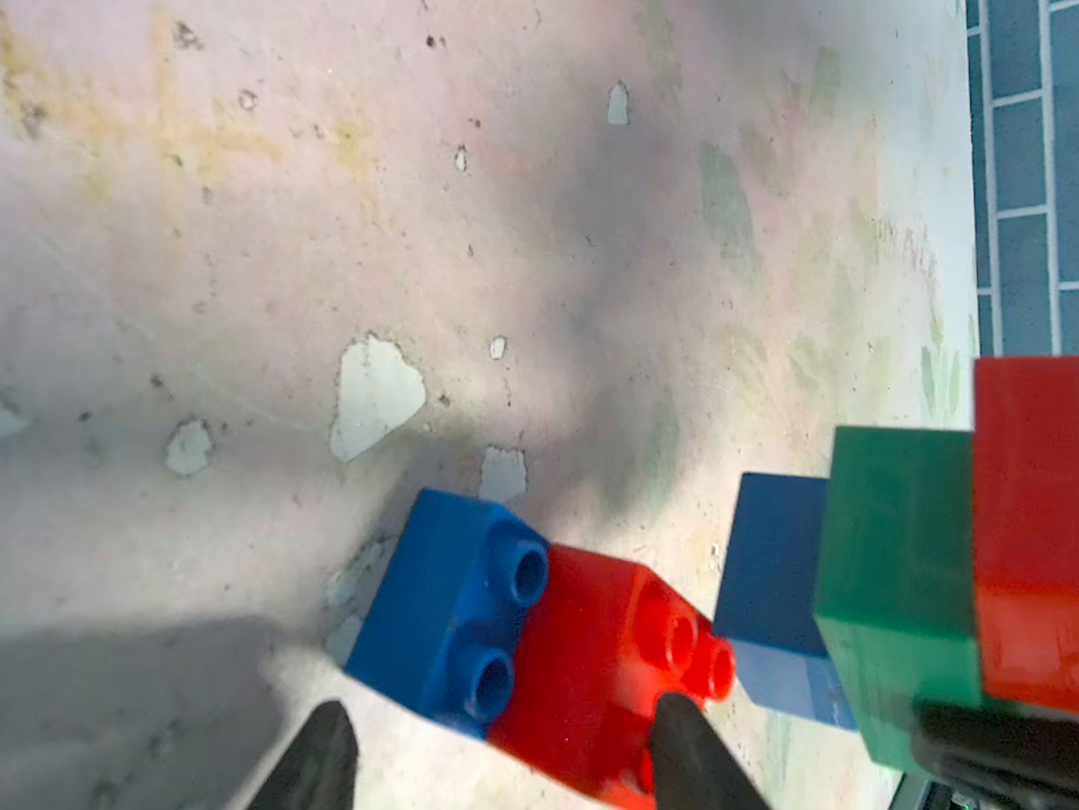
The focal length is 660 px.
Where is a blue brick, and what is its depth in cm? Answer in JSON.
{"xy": [465, 577], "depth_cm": 10.0}
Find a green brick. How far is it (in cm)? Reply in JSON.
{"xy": [897, 516], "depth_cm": 10.1}
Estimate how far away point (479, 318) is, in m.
0.124
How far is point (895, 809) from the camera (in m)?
0.342
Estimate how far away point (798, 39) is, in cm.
24.7
